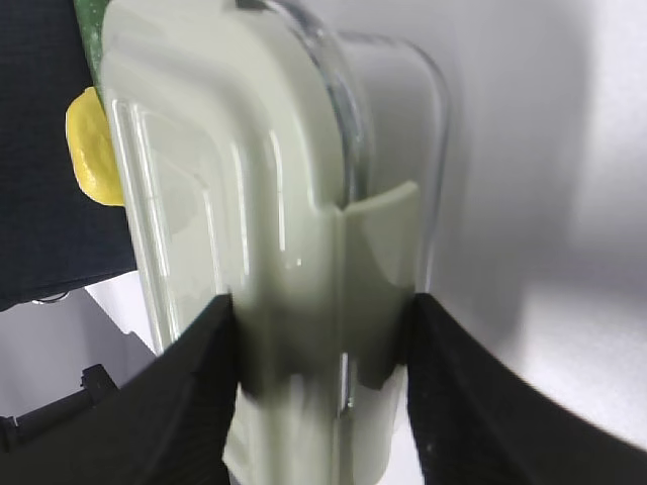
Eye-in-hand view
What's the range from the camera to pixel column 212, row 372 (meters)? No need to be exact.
0.09 meters
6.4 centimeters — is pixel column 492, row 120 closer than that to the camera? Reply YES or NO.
NO
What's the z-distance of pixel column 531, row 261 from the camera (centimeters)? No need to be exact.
12 centimeters
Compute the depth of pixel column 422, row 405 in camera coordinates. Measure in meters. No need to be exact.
0.10 meters
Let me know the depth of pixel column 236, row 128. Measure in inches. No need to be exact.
3 inches
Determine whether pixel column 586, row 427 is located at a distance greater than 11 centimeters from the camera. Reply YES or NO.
NO
